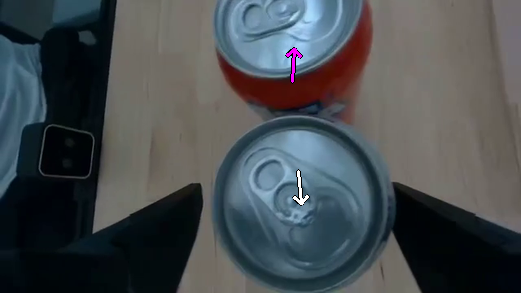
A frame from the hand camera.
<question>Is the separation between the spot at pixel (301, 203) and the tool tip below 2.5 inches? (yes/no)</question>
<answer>yes</answer>
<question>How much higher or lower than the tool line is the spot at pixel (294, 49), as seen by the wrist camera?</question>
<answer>2.2 inches up</answer>
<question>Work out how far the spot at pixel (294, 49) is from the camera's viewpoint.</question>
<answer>3.5 inches</answer>
